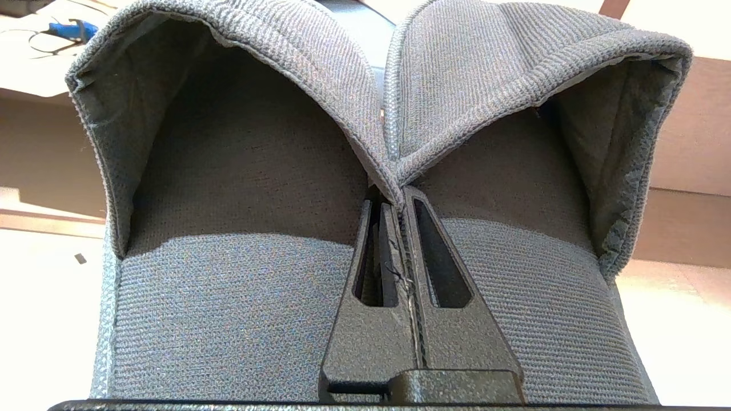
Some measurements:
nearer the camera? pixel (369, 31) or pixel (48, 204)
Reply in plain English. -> Pixel (369, 31) is nearer the lens.
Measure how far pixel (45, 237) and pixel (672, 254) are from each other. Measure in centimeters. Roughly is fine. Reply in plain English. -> It's about 175 cm.
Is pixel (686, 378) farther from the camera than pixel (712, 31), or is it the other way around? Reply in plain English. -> The farther one is pixel (686, 378).
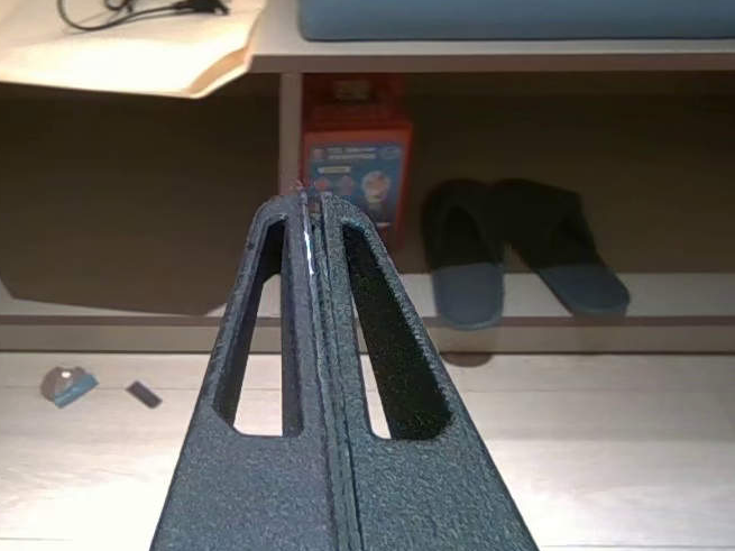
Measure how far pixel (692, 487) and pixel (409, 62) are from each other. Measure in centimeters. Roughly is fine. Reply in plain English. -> It's about 57 cm.
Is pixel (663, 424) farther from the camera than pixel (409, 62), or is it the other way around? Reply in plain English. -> The farther one is pixel (663, 424).
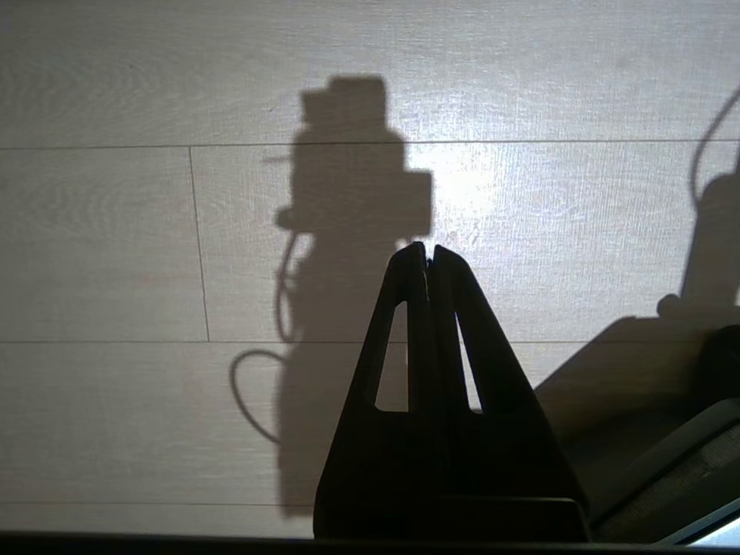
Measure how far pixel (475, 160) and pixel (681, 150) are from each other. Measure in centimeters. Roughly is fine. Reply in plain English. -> It's about 19 cm.
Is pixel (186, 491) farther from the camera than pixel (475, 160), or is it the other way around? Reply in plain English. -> The farther one is pixel (186, 491).
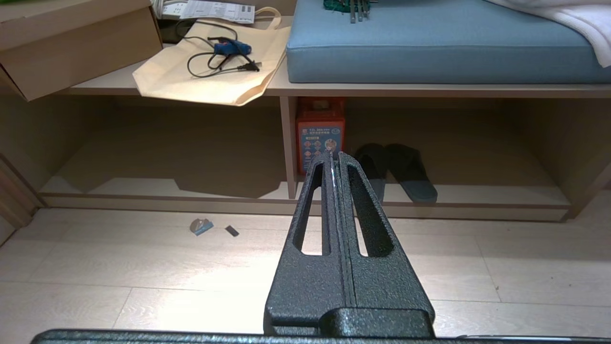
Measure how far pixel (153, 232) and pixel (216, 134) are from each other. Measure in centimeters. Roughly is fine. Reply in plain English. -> It's about 40 cm.
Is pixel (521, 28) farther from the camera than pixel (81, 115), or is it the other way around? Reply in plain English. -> The farther one is pixel (81, 115).
